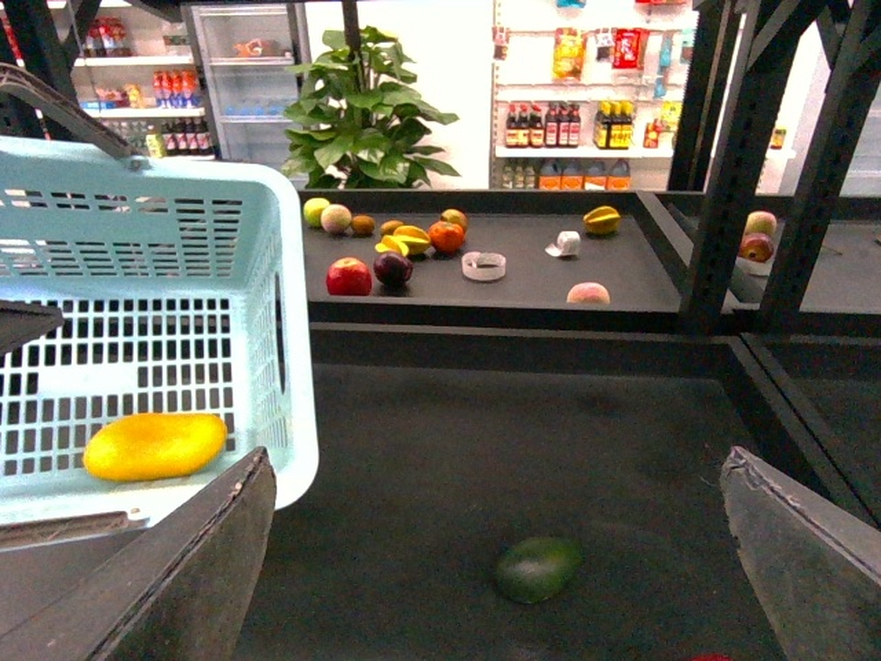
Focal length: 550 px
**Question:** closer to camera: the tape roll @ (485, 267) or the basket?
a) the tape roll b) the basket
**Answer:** b

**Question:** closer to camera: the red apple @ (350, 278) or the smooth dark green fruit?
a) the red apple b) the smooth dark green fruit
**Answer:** b

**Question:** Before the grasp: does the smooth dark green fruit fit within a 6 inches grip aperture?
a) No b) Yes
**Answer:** b

